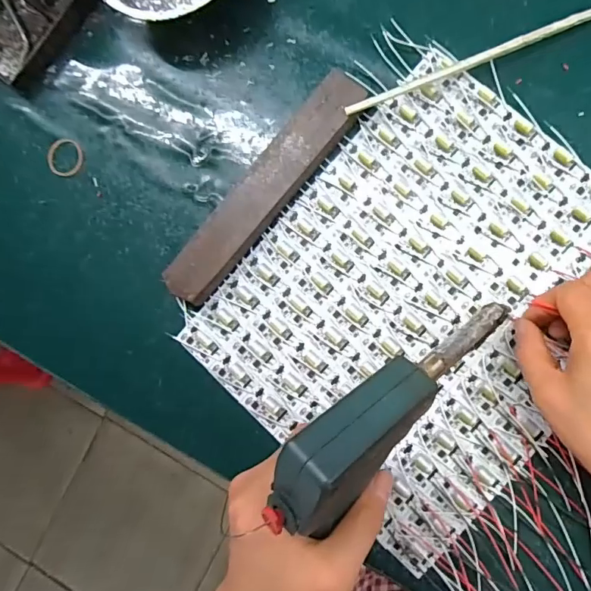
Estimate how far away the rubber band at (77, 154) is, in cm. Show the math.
Opposite edges: (65, 138), (65, 177)
Real size ≈ 3.2 cm
Apparent size = 177 − 138 = 39 px
Focal length ≈ 450 px
Depth = focal length × real size / apparent size = 450 × 3.2 / 39 = 36.9 cm
